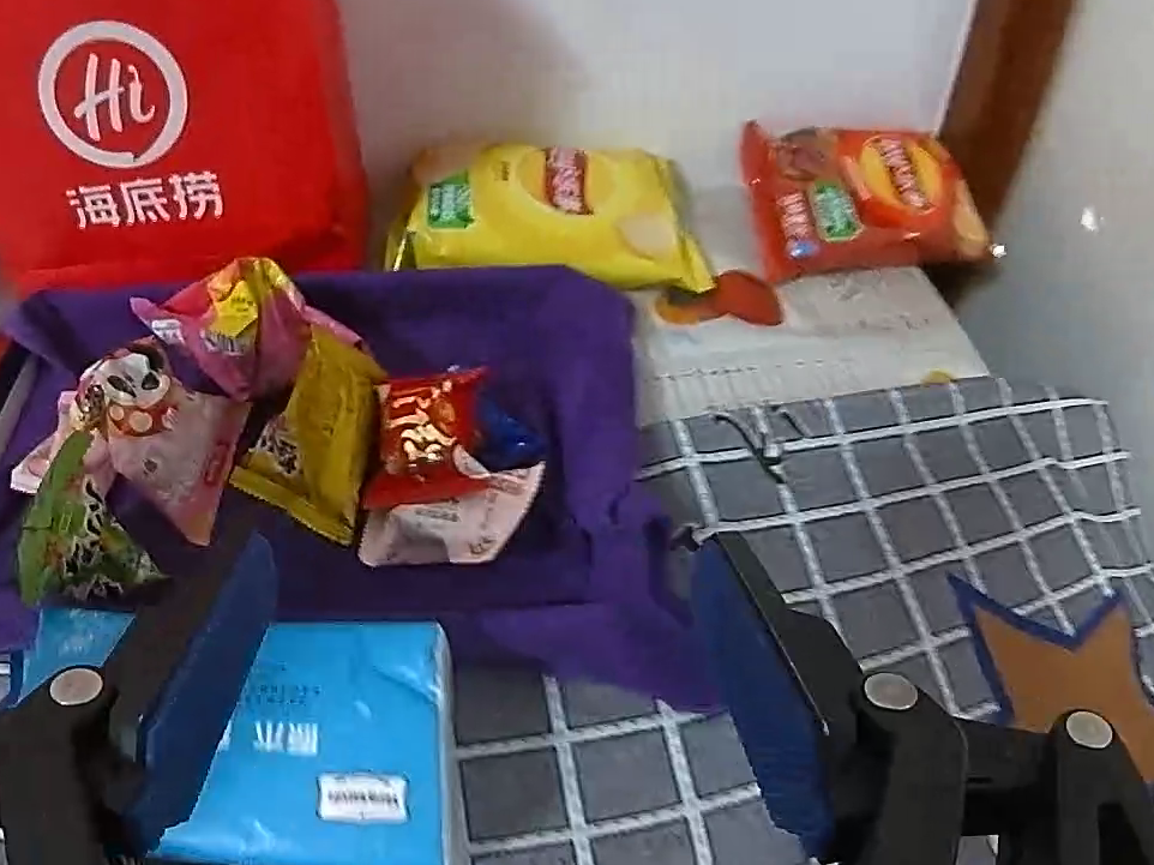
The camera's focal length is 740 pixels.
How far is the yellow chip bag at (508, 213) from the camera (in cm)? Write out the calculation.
Real size ≈ 16.3 cm
Endpoints: (413, 208), (681, 222)
Apparent size = sqrt((681 - 413)^2 + (222 - 208)^2) = 268 px
Distance from the camera = focal length * real size / apparent size = 740 * 16.3 / 268 = 45.0 cm
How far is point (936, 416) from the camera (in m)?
0.35
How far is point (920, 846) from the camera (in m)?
0.05
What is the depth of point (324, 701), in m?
0.21
